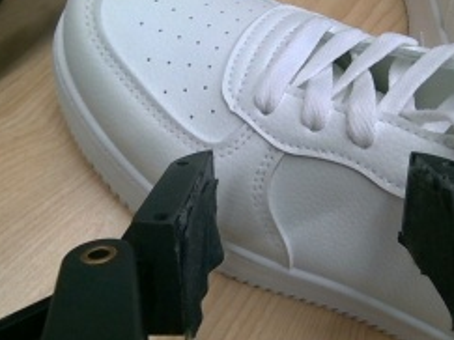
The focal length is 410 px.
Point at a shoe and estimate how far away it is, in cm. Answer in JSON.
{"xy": [200, 68], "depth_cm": 14.0}
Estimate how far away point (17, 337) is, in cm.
6.5
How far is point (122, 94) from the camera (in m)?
0.140
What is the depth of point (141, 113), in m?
0.140
